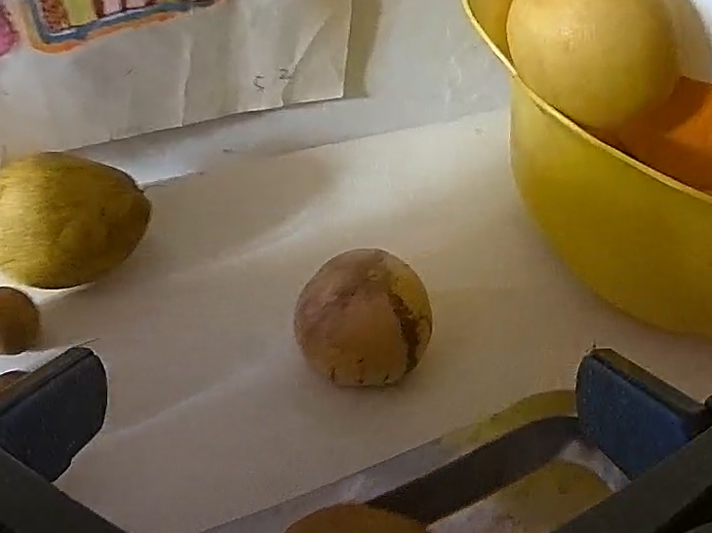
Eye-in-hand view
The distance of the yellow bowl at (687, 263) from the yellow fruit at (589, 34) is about 8.5 centimetres.
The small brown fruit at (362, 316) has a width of 4.7 centimetres.
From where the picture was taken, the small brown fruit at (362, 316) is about 23.4 centimetres away.
